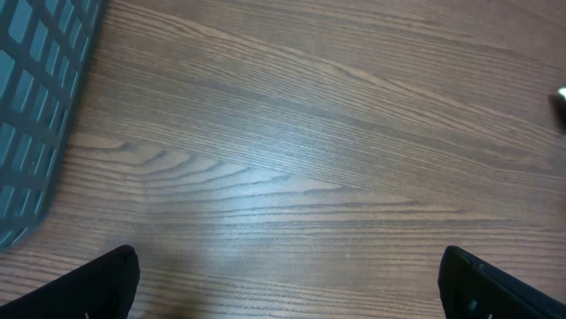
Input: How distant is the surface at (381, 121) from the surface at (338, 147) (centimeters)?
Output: I get 7.6cm.
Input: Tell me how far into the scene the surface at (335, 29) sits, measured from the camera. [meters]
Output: Depth: 0.395m.
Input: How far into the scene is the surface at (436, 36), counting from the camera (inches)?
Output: Maybe 17.3in.
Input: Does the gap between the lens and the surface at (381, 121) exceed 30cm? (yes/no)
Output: yes
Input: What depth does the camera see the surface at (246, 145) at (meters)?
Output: The surface at (246, 145) sits about 0.334m away.
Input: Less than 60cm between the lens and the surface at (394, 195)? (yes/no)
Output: yes
